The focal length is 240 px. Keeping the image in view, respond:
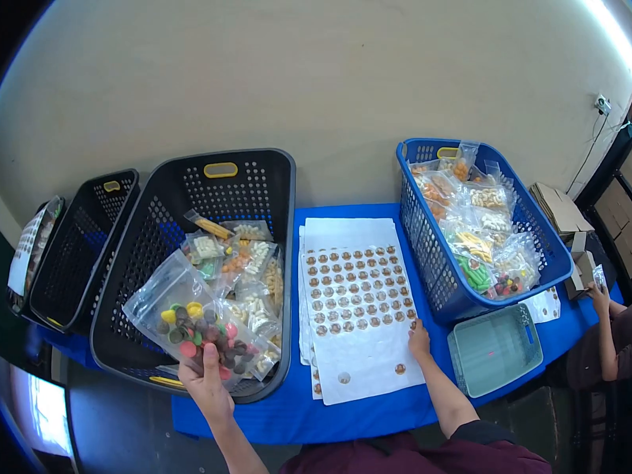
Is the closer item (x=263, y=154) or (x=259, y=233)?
(x=263, y=154)

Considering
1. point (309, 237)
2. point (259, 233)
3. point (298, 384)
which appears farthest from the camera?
point (309, 237)

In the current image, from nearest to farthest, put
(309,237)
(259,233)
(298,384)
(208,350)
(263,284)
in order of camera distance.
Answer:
(208,350) → (298,384) → (263,284) → (259,233) → (309,237)

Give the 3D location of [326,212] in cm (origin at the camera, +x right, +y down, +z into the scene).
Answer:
(3.8, -9.1, 90.3)

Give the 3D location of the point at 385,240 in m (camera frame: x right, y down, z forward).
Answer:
(0.245, 0.010, 0.834)

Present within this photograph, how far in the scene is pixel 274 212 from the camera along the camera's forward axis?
28.52 inches

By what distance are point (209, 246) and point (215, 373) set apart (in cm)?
49.9

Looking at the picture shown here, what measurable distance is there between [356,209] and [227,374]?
76.7cm

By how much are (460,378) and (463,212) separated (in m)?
0.485

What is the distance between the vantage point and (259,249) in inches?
28.46

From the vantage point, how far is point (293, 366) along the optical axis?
0.590 m

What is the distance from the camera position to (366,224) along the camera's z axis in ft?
2.867

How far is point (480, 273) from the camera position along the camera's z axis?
494 millimetres

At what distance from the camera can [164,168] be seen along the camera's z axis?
0.567 meters

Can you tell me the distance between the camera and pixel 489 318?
1.979 ft

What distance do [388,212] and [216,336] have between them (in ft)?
2.599

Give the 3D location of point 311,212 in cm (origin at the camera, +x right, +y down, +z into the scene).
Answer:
(-1.8, -8.9, 89.8)

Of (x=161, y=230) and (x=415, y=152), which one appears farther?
(x=415, y=152)

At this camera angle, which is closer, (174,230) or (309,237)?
(174,230)

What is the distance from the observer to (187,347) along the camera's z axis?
0.728 feet

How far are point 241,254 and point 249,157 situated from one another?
0.277 m

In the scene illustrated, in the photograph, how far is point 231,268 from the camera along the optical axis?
659 millimetres

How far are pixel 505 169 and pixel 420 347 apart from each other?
0.674 metres
